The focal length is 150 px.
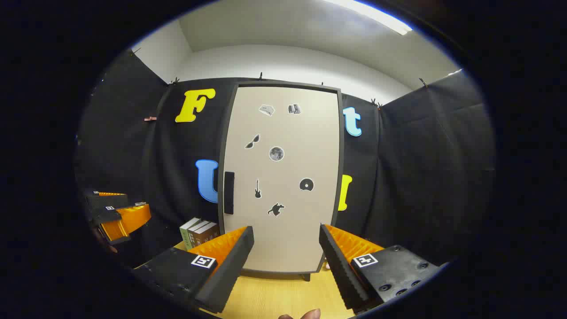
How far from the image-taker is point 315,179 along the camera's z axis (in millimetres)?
402

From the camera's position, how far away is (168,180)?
672 mm

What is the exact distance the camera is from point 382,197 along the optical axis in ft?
2.65

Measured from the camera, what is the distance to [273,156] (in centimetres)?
40.1

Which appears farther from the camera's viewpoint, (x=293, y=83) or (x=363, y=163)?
(x=363, y=163)

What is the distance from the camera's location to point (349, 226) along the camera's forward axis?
1118 mm

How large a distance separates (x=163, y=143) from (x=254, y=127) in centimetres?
73.8

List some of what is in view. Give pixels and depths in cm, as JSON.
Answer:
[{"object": "shut cabinet door", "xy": [281, 177], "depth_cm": 39.9}]

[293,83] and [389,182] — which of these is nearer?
[293,83]

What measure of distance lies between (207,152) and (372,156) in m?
1.18

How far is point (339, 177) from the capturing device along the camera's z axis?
1.331 feet

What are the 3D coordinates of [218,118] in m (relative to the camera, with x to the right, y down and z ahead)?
(-0.402, -0.307, 0.760)

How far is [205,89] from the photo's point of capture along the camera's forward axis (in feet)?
2.44

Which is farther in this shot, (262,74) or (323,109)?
(262,74)

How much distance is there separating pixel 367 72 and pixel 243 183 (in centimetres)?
192.4

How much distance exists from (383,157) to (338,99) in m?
0.72

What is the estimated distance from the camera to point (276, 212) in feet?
1.28

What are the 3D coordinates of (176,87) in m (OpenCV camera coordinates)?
(-0.796, -0.629, 0.677)
